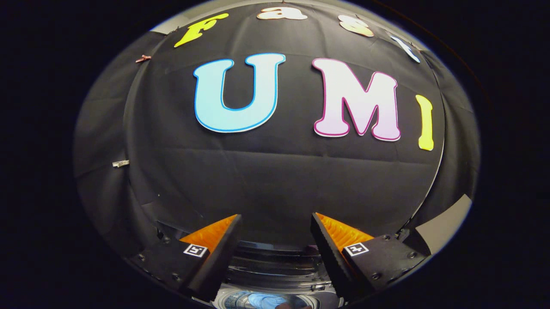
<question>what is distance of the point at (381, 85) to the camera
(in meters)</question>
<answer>0.343 meters</answer>
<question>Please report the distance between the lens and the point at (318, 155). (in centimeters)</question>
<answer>43.7 centimeters</answer>
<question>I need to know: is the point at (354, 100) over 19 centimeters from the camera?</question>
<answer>Yep</answer>
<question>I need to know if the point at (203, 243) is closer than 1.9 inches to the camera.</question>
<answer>Nope</answer>
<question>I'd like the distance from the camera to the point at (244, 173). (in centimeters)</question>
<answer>46.9 centimeters</answer>
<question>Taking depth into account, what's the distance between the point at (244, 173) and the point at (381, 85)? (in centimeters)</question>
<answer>63.9 centimeters</answer>
